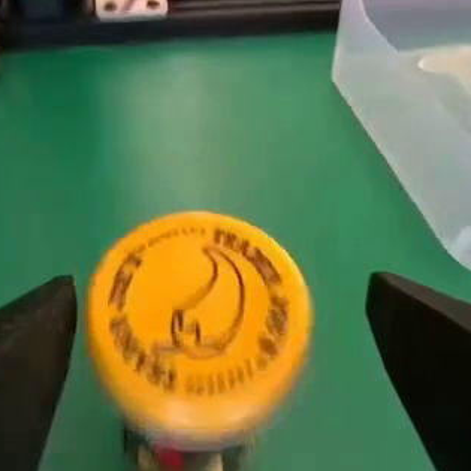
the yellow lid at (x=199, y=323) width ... 0.048 meters
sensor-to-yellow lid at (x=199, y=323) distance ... 0.103 meters
